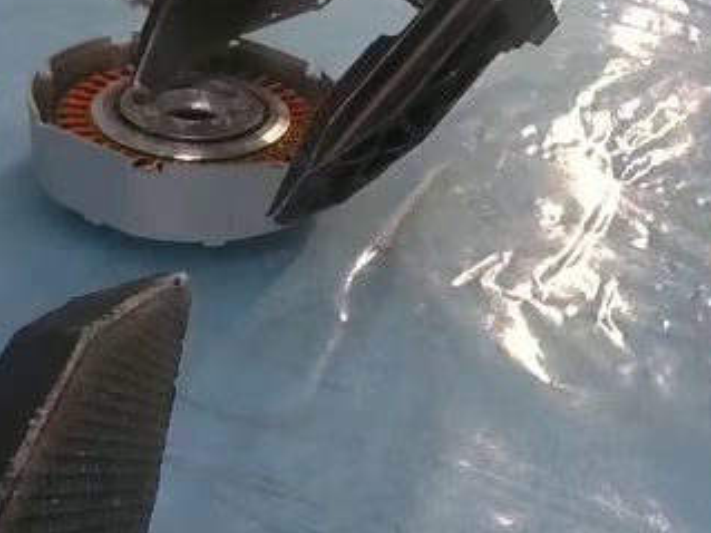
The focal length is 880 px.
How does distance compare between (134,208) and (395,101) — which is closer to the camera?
(395,101)

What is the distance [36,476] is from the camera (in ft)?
0.220

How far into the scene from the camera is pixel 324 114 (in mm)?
205

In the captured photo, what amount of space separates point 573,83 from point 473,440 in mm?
226

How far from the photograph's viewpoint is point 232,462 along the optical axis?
18.5 centimetres

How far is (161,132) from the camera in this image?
241 millimetres

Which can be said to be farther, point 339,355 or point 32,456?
point 339,355

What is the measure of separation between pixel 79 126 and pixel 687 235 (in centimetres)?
19.5

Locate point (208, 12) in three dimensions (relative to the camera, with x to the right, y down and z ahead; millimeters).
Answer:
(-42, -73, 247)

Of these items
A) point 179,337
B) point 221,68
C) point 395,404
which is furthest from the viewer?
point 221,68

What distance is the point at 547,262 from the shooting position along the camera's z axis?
26.3 centimetres

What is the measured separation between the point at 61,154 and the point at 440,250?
0.109 metres

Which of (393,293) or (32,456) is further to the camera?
(393,293)

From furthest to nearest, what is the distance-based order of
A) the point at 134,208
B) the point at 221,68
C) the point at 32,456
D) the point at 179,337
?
the point at 221,68, the point at 134,208, the point at 179,337, the point at 32,456

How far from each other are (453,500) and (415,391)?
0.104 ft

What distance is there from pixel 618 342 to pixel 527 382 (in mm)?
34

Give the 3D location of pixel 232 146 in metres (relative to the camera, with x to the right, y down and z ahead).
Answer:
(-0.033, -0.033, 0.241)

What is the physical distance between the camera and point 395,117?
0.661 feet

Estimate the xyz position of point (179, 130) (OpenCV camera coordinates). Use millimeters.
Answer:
(-48, -38, 243)

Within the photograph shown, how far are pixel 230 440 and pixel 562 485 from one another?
7.3cm

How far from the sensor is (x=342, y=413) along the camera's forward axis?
19.9 cm

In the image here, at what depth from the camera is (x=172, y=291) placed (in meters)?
0.098

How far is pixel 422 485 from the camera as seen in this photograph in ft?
0.610
